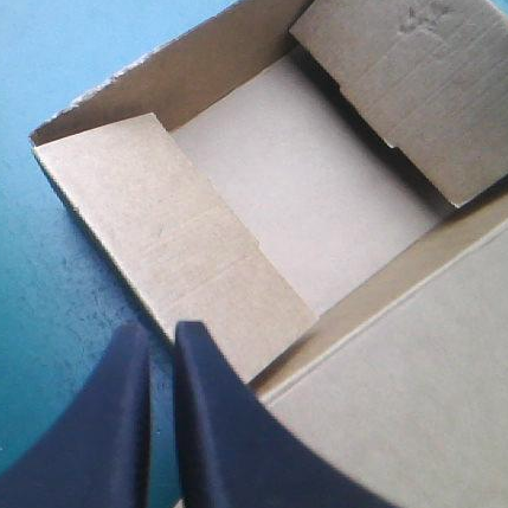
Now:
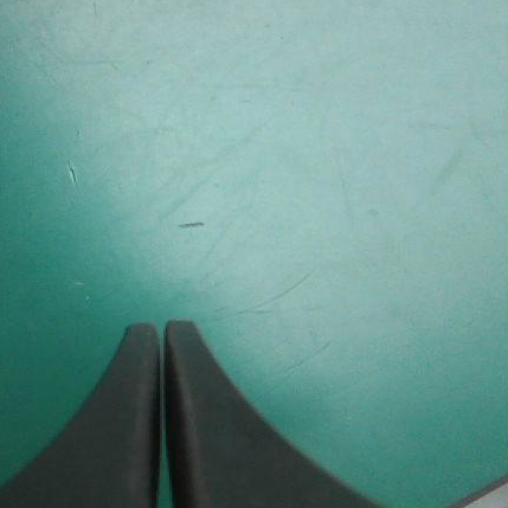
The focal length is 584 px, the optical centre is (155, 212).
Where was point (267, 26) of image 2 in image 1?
out of view
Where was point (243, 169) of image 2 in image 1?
out of view
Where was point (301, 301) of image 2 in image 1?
out of view
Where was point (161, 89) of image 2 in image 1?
out of view
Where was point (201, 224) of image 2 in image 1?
out of view
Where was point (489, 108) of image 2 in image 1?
out of view
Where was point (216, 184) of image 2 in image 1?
out of view
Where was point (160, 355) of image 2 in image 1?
on the gripper
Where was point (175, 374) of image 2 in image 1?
on the gripper
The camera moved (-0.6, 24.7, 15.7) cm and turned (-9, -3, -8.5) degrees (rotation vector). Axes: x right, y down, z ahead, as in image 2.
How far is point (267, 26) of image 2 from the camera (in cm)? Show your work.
In image 1: out of view, so can't triangulate
Depth ≈ 23.5 cm
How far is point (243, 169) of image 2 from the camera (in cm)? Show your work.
In image 1: out of view, so can't triangulate
Depth ≈ 22.5 cm
